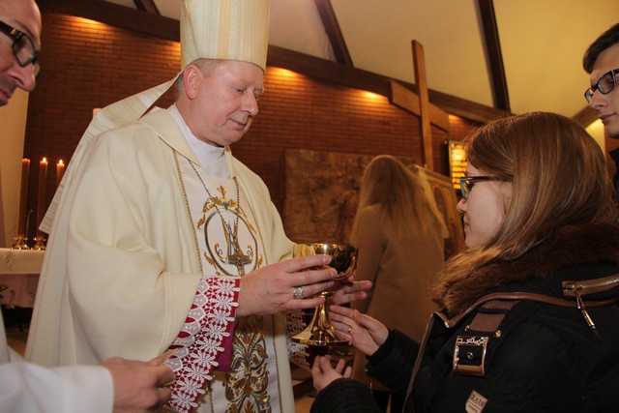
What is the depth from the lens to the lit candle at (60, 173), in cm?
393.4
